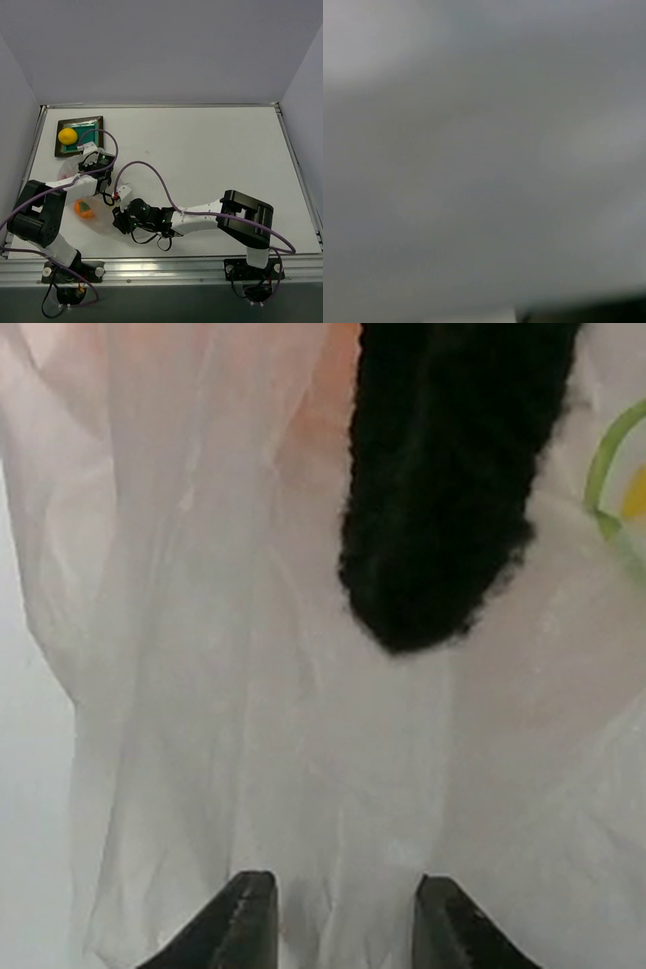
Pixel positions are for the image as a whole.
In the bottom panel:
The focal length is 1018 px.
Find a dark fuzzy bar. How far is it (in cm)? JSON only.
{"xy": [467, 373], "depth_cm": 17.3}
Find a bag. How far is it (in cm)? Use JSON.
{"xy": [300, 733], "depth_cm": 19.4}
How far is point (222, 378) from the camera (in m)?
0.20
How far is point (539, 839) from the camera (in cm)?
17.6
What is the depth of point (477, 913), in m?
0.12
